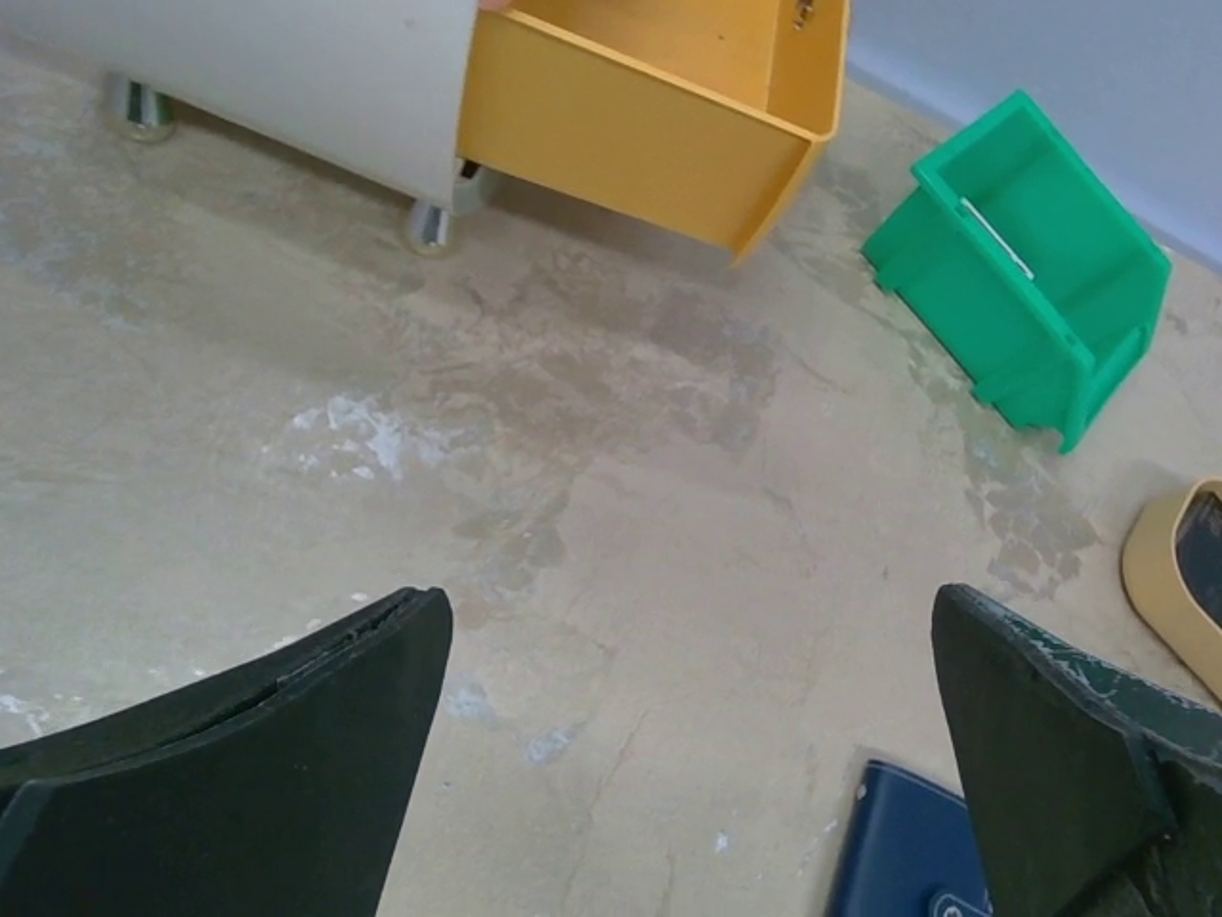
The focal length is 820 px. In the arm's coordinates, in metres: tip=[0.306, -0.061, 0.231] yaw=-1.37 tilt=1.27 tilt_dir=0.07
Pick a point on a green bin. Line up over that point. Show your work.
Green bin: at (978, 266)
Spot straight below the gripper: (498, 723)
Error right in the picture ~ 0.215 m
Error up in the picture ~ 0.238 m
Picture right, in the arm's axes = (cos(yaw), sin(yaw)) = (cos(-1.37), sin(-1.37)) = (0.199, -0.980)
Picture up, in the arm's axes = (-sin(yaw), cos(yaw)) = (0.980, 0.199)
Move = error right * picture right + error up * picture up = 0.215 * (0.199, -0.980) + 0.238 * (0.980, 0.199) = (0.276, -0.163) m
Goal = tip + move = (0.306, -0.061) + (0.276, -0.163) = (0.582, -0.224) m
Distance to move = sqrt(0.276**2 + (-0.163)**2) = 0.321 m
Lined up to begin with (within 0.02 m)? 0.321 >= 0.02, so no
